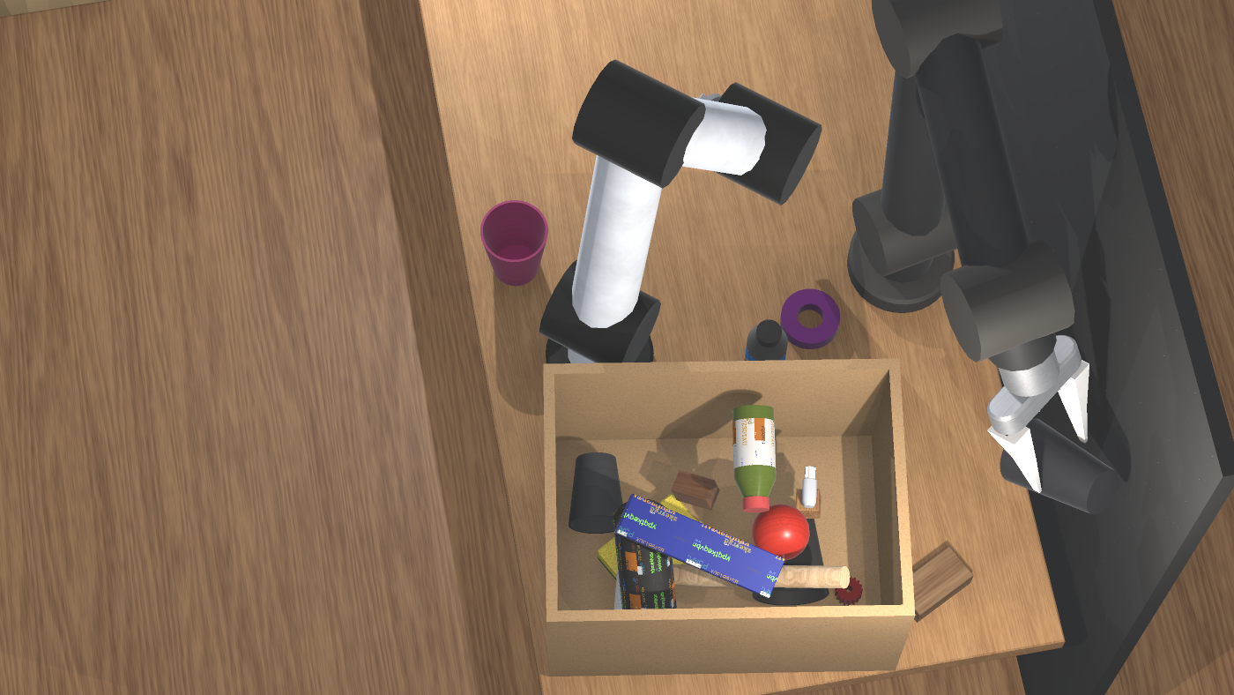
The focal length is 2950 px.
Query: From the camera, how far is the plug @ [809, 488]? [metres] Digits only.
Result: 3.36
Query: From the camera, how far is the spot at [586, 276]? [metres] Digits only.
Result: 3.29
Query: From the camera, how far is the bottle @ [766, 342]? [metres] Digits only.
Result: 3.44
Query: From the camera, how far is the spot at [873, 36]? [metres] Digits only.
Result: 3.71
Query: From the camera, how far is the cup @ [514, 241]? [metres] Digits only.
Result: 3.59
